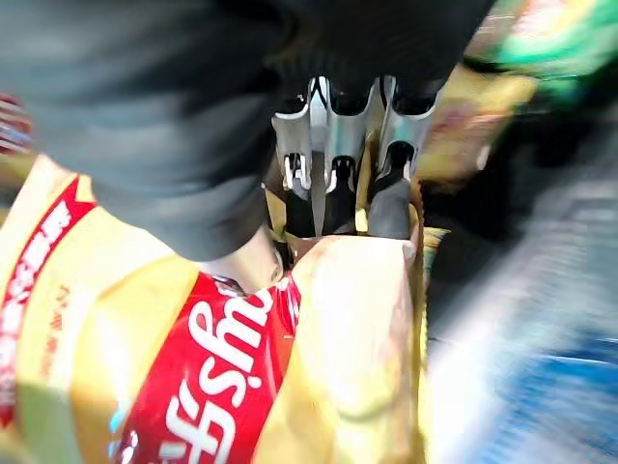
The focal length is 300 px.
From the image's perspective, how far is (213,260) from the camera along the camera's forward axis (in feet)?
0.271

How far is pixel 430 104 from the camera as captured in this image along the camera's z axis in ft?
0.313

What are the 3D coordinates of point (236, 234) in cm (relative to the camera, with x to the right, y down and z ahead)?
(-1.5, -0.3, 7.7)

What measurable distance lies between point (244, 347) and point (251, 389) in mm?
14

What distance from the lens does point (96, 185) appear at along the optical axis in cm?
5.9

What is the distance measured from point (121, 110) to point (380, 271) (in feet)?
0.283

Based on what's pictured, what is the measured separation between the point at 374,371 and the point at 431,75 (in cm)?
8.9

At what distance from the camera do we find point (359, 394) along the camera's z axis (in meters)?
0.102

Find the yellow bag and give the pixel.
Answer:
[242, 378]

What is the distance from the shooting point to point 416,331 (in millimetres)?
108

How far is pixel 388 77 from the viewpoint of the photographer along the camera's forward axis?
0.286 ft

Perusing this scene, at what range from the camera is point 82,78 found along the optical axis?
0.130 feet

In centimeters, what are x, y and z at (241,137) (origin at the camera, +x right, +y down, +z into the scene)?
(-1.0, -2.0, 5.7)

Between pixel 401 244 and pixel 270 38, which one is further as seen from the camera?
pixel 401 244

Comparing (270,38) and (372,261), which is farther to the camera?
(372,261)

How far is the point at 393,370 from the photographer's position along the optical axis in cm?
10.4

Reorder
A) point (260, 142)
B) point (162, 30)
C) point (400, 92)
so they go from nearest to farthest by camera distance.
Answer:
1. point (162, 30)
2. point (260, 142)
3. point (400, 92)

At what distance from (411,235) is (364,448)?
0.074m
